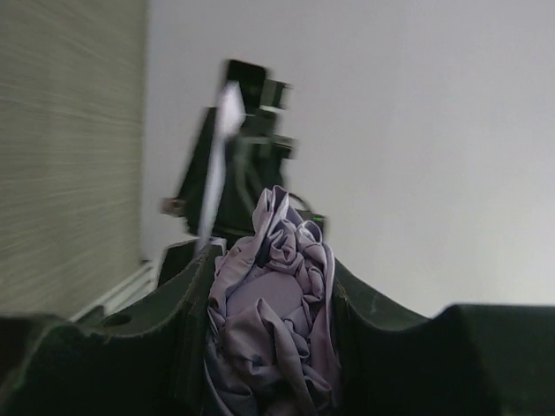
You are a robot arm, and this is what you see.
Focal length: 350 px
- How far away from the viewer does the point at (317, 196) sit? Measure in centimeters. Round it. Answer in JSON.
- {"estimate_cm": 73}
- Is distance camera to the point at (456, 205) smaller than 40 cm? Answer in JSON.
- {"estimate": false}
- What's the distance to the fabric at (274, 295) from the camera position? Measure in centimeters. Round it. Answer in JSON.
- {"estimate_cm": 10}
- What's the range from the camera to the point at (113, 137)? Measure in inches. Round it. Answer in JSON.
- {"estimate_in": 22}
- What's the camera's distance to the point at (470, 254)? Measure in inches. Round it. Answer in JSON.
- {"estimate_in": 30}
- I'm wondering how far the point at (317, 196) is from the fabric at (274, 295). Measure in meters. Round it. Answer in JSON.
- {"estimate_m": 0.64}
